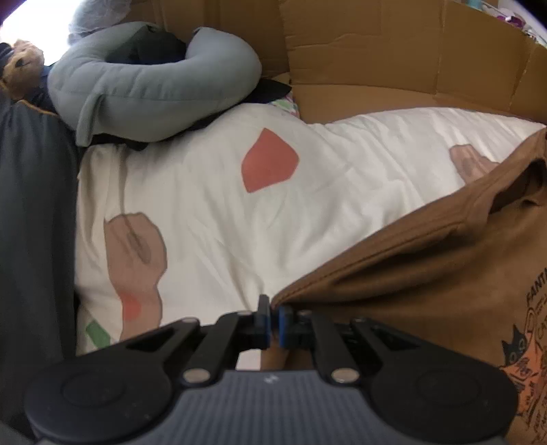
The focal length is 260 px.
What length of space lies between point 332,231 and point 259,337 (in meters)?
0.152

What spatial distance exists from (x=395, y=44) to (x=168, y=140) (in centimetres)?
42.2

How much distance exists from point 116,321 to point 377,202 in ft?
0.968

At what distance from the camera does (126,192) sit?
22.9cm

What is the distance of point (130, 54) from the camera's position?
0.213 m

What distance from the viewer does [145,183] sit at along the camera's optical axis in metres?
0.232

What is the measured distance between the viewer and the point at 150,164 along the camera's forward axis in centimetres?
24.4

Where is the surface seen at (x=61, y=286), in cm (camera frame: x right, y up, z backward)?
(-22.4, -5.6, -19.1)

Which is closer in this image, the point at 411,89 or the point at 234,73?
the point at 234,73

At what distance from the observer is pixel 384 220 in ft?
0.743

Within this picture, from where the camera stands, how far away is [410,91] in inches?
15.51

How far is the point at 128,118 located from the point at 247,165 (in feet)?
0.426

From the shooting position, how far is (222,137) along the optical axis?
0.788 feet

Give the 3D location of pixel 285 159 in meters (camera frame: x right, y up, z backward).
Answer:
(0.013, 0.074, -0.242)

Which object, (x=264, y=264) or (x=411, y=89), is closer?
(x=264, y=264)

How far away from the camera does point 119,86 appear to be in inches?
6.74

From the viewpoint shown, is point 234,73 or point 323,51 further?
point 323,51

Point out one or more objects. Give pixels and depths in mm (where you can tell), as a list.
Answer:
- dark grey cloth (34, 223)
- small brown plush toy (20, 65)
- grey U-shaped neck pillow (154, 92): 190 mm
